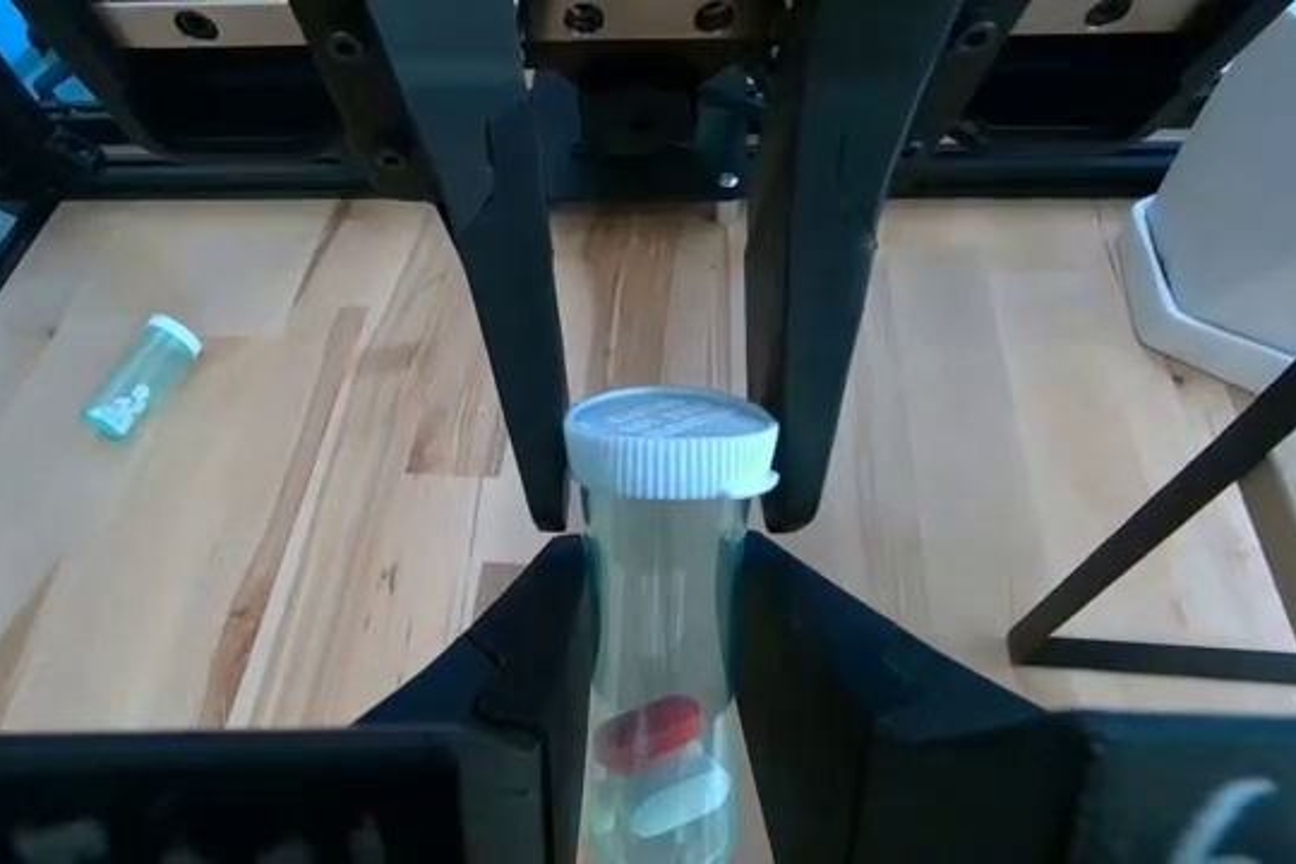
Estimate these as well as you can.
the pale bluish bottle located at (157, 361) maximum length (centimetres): 6
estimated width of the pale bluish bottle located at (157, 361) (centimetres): 3
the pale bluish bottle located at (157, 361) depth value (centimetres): 38
